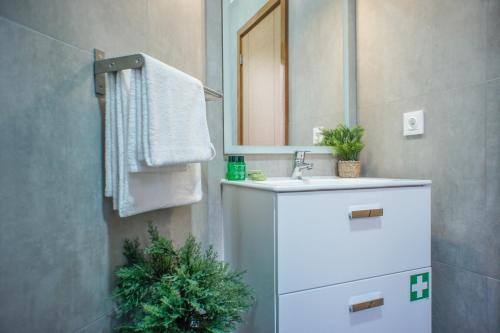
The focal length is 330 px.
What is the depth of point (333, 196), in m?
1.158
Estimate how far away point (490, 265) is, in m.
1.242
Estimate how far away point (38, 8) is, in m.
0.836
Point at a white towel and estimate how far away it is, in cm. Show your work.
Position in the image: (141, 182)
Edges: (107, 75), (164, 207)
Apparent size = √((164 - 107)² + (207 - 75)²) = 144 px
True size ≈ 42.2 cm
Depth = focal length · true size / apparent size = 330 · 42.2 / 144 = 96.7 cm
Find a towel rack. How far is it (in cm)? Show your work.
Position in the image: (124, 65)
Edges: (94, 64), (221, 93)
Apparent size = √((221 - 94)² + (93 - 64)²) = 130 px
True size ≈ 37.6 cm
Depth = focal length · true size / apparent size = 330 · 37.6 / 130 = 95.4 cm
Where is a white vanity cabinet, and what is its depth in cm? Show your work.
Position in the image: (332, 254)
Edges: (224, 236), (430, 270)
Apparent size = √((430 - 224)² + (270 - 236)²) = 209 px
True size ≈ 74.2 cm
Depth = focal length · true size / apparent size = 330 · 74.2 / 209 = 117.2 cm
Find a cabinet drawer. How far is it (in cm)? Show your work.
Position in the image: (349, 236)
Edges: (277, 248), (429, 220)
Apparent size = √((429 - 277)² + (248 - 220)²) = 155 px
True size ≈ 54.6 cm
Depth = focal length · true size / apparent size = 330 · 54.6 / 155 = 116.2 cm
